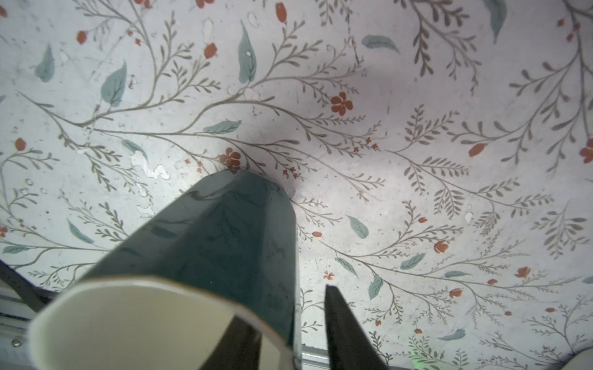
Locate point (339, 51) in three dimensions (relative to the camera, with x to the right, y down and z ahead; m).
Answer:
(0.029, -0.075, 0.130)

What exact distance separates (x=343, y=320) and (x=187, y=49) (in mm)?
162

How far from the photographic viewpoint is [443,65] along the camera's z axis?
0.427 feet

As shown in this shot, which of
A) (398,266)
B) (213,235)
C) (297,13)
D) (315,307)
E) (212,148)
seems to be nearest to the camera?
(213,235)

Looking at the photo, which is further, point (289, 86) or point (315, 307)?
point (315, 307)

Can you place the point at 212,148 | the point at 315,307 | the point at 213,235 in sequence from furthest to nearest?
1. the point at 315,307
2. the point at 212,148
3. the point at 213,235

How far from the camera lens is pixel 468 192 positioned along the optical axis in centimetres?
16.0

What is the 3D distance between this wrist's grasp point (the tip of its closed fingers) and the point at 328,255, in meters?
0.099

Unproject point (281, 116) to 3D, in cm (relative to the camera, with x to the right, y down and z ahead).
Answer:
(-0.9, -4.2, 14.5)

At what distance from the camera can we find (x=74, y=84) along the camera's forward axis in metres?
0.143

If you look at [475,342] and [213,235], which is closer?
[213,235]

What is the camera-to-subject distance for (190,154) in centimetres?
15.8

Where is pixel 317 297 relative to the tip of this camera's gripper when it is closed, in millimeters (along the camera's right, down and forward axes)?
(24, 59, 112)

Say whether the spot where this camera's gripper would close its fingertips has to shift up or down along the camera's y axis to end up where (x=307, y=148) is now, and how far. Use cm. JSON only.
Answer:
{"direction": "up", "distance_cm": 7.2}

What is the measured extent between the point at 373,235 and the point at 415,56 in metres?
0.126

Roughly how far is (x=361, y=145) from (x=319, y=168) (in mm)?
34

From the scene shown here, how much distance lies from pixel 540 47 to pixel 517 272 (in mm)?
172

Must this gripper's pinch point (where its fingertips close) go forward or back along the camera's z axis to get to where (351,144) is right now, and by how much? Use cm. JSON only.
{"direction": "forward", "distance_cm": 5.6}

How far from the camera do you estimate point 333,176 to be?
16.0 cm

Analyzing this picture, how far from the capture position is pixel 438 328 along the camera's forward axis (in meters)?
0.214

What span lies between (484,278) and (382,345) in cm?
12.2

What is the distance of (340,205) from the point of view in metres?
0.168

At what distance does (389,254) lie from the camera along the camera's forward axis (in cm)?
18.3

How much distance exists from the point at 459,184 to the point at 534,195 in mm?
59

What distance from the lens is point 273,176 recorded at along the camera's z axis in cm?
16.2

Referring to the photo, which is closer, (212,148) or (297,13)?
(297,13)

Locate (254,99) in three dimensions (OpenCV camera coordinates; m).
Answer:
(-0.028, -0.052, 0.142)
